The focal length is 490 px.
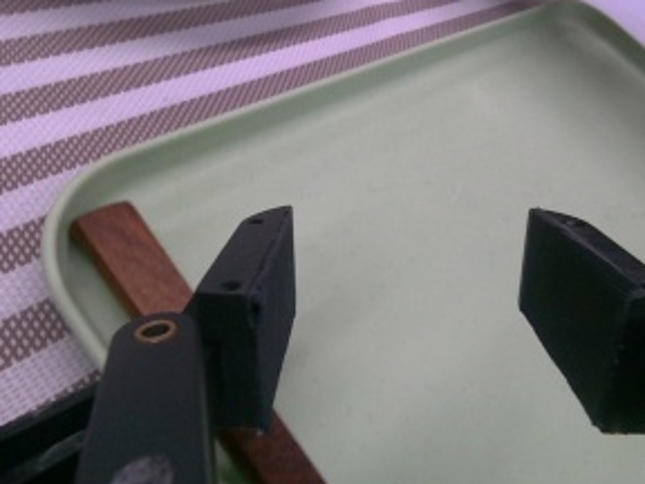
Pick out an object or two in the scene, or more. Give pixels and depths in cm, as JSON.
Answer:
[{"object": "green tray", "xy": [558, 140], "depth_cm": 24.1}]

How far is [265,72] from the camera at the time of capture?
0.657 ft

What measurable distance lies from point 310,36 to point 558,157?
0.439 feet

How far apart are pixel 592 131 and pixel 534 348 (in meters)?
0.156

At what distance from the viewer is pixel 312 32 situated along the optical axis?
0.743 feet

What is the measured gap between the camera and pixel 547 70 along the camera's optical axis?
0.909ft

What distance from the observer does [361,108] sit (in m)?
0.202

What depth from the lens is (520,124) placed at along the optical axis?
0.237 meters

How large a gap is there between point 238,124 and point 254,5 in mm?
91

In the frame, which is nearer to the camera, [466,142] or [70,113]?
[70,113]

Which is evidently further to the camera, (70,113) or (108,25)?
(108,25)

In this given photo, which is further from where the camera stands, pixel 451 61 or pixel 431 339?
pixel 451 61

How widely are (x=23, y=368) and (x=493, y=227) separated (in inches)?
6.30

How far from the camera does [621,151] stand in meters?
0.257

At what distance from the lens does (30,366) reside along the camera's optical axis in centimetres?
11.8

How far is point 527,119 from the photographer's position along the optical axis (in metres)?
0.241

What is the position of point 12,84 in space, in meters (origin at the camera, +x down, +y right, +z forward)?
(-0.050, -0.097, 0.160)

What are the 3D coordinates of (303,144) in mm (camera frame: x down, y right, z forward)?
(-36, -7, 181)
